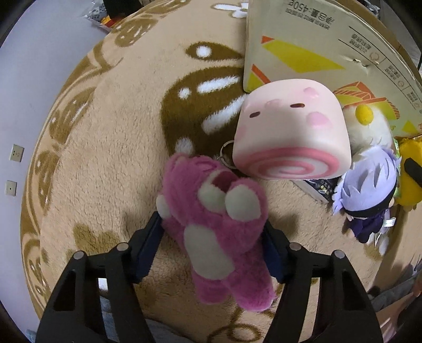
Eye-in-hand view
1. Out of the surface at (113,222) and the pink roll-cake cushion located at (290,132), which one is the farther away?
surface at (113,222)
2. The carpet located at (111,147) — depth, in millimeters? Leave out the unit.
135
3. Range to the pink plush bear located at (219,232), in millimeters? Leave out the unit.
81
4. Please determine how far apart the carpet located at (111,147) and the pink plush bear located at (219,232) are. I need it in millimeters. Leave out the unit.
125
